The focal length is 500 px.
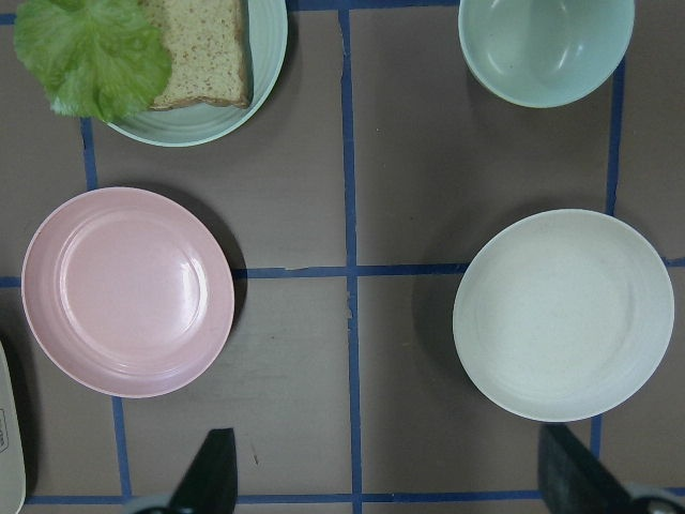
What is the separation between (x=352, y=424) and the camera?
0.519 meters

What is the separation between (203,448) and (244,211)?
377 mm

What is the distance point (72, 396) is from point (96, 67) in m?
0.328

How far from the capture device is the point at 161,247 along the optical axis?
1.590 feet

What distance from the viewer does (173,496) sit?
10.6cm

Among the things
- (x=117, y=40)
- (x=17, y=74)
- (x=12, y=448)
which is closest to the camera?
(x=117, y=40)

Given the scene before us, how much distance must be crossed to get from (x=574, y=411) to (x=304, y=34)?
17.27 inches

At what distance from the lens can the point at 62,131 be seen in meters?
0.471

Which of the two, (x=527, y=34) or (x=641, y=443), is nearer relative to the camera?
(x=527, y=34)

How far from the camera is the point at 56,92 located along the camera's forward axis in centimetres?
43.5

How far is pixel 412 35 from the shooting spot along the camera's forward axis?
0.449 m

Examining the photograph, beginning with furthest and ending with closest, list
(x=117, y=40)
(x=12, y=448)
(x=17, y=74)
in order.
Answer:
(x=12, y=448) > (x=17, y=74) > (x=117, y=40)

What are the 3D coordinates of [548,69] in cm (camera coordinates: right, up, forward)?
(17.5, 16.7, 44.5)

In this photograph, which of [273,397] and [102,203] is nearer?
[102,203]

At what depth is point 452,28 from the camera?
0.447 m

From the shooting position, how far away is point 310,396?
0.515 metres

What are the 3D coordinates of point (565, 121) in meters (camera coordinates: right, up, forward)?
(0.197, 0.124, 0.459)

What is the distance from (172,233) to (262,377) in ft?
0.556

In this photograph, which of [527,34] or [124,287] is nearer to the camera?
[527,34]

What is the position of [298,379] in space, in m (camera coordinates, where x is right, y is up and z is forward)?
(-0.055, -0.126, 0.512)

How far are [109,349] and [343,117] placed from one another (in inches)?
12.79

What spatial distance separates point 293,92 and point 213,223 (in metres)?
0.146

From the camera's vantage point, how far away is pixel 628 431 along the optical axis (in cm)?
51.4
